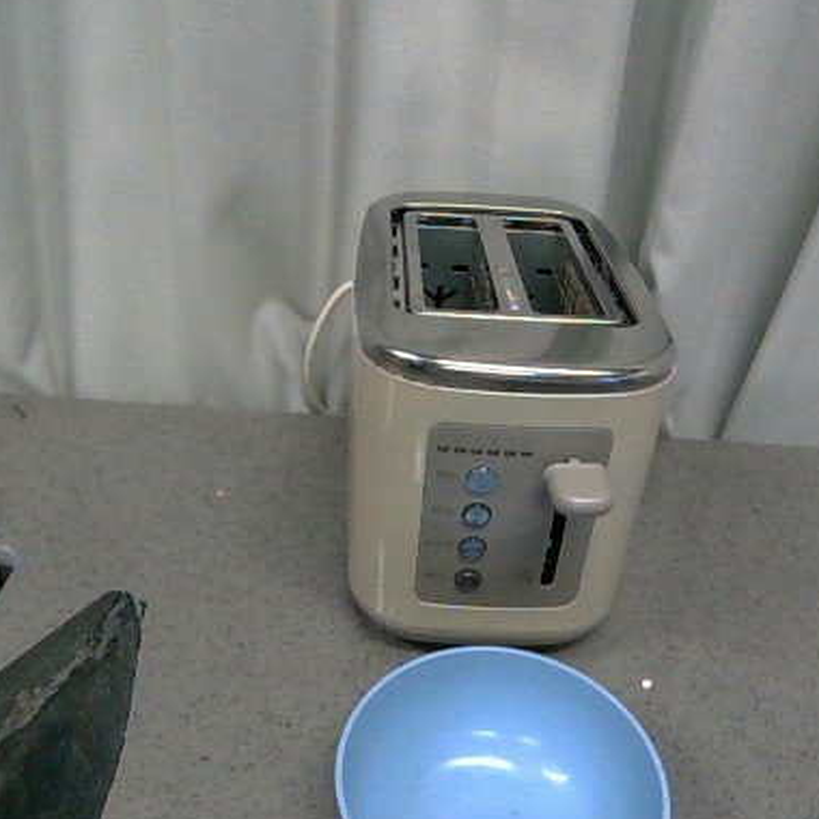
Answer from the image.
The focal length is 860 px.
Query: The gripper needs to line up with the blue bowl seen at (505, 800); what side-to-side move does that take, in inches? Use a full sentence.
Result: Lining my fingers up with the blue bowl seen at (505, 800) takes a sideways move of 1.5 inches to the right.
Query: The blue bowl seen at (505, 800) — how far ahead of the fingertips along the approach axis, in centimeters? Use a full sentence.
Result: The approach depth from the fingertips to the blue bowl seen at (505, 800) is about 18.9 centimeters.
